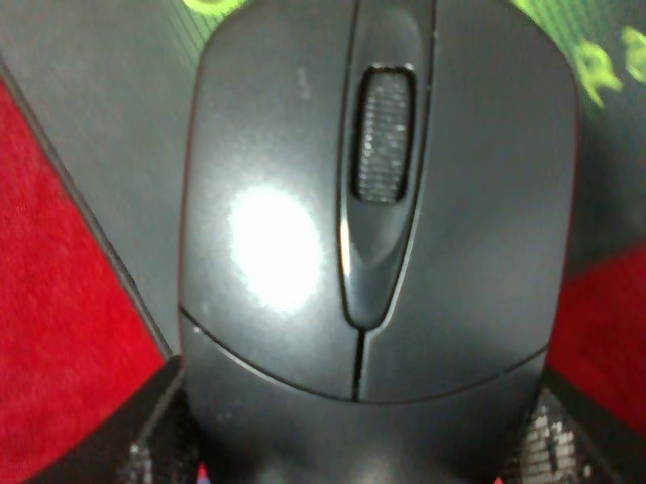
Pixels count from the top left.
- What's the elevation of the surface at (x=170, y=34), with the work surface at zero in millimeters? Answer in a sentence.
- Its height is 0 mm.
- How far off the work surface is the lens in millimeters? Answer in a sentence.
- The camera is at 225 mm.
